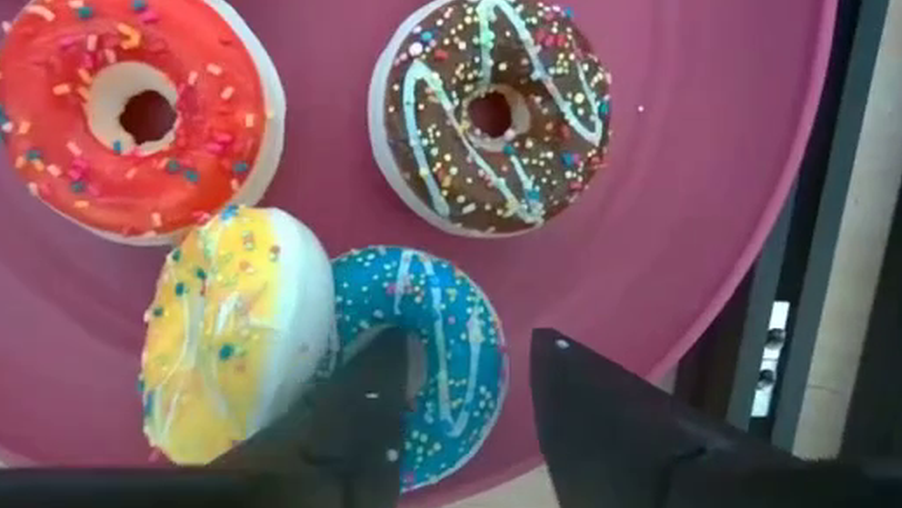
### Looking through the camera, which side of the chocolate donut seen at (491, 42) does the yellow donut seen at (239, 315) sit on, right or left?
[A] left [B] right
A

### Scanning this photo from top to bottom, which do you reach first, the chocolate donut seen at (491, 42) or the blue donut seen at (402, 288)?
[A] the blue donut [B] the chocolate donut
B

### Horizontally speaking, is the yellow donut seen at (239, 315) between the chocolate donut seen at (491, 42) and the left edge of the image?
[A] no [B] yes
B

